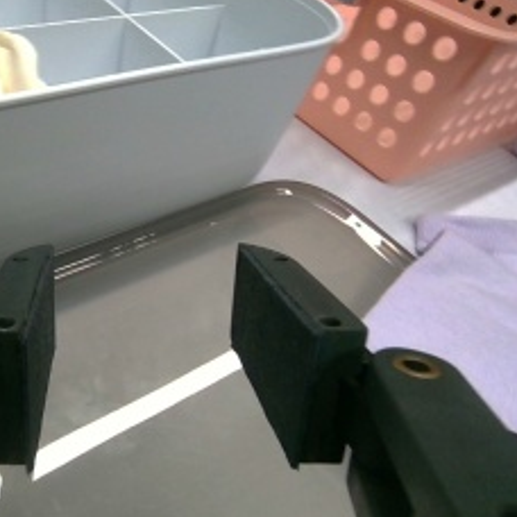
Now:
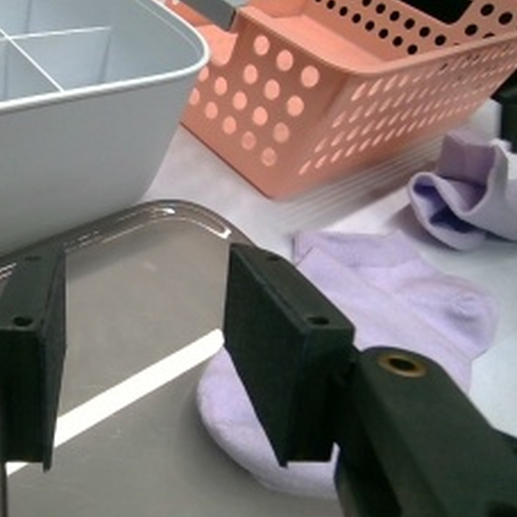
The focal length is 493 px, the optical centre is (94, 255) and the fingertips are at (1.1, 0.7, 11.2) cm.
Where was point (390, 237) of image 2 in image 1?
out of view
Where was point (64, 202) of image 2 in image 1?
[174, 181]
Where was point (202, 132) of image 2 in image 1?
[309, 115]
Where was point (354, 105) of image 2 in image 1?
[492, 79]
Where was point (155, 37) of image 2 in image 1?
[276, 11]
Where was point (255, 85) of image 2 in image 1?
[375, 61]
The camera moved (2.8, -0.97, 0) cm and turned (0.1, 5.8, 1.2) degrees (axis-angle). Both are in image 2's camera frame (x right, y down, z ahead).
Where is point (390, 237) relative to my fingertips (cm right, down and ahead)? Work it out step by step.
Match in image 1: out of view, so can't triangulate
Depth ≈ 25.1 cm
Right of the camera = (x - centre x) × depth / focal length = (390 - 94) × 25.1 / 493 = 15.1 cm
Down from the camera = (y - centre y) × depth / focal length = (237 - 255) × 25.1 / 493 = -0.9 cm
Offset = (right, down, depth) - fingertips = (15.1, -0.9, 25.1) - (1.1, 0.7, 11.2) = (14.0, -1.6, 13.9) cm
Between the fingers? no
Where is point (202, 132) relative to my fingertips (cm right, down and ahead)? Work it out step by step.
Match in image 1: (309, 115)
Lens distortion: small
Corrected for the turn = (309, 115) rotated by (-0.1, -5.8, -1.2) degrees = (249, 117)
Shift in x = 249 - 202 = 47 px
Pixels from centre = 249 - 94 = 155 px
Depth = (focal length × move right - pixels from centre × move ahead) / shift = (493 × 2.8 - 155 × 0) / 47 = (1380.4 - 0) / 47 = 1380.4 / 47 = 29.4 cm
Right of the camera = (x - centre x) × depth / focal length = (202 - 94) × 29.4 / 493 = 6.4 cm
Down from the camera = (y - centre y) × depth / focal length = (132 - 255) × 29.4 / 493 = -7.3 cm
Offset = (right, down, depth) - fingertips = (6.4, -7.3, 29.4) - (1.1, 0.7, 11.2) = (5.3, -8.0, 18.2) cm
Between the fingers? no
